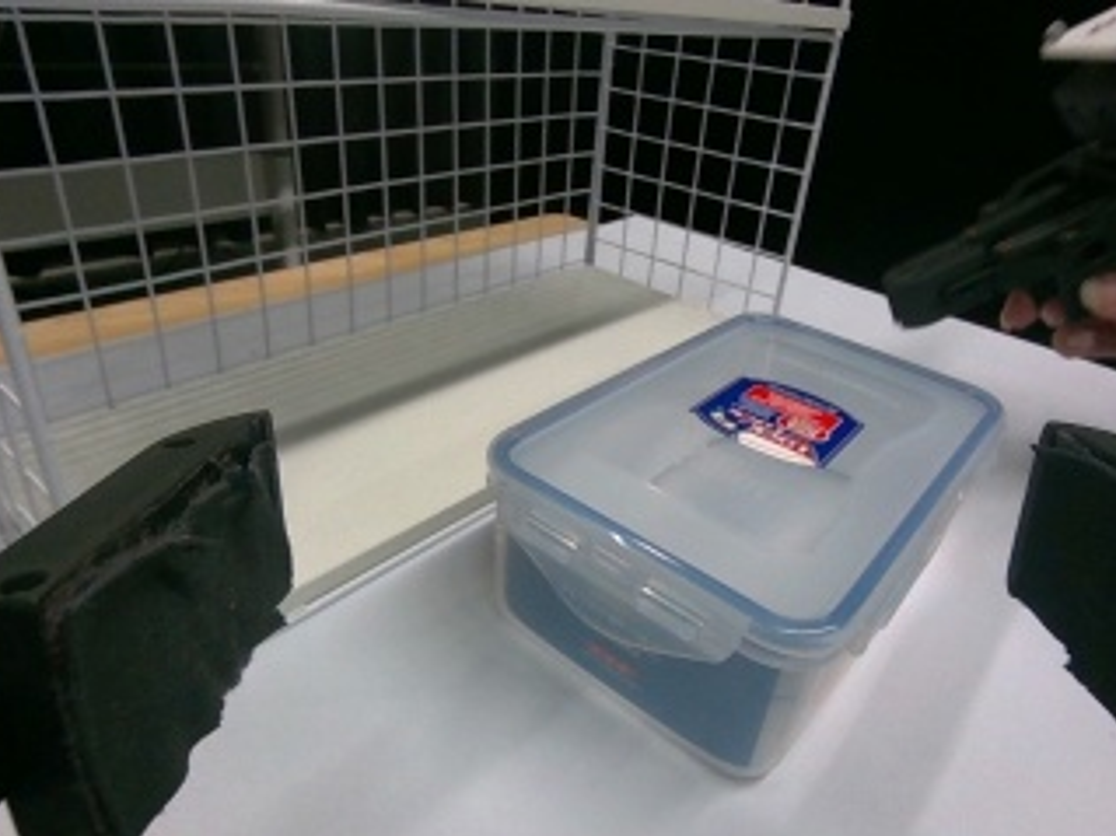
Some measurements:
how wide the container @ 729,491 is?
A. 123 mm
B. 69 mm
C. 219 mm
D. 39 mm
A.
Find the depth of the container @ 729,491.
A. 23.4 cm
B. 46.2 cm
A.
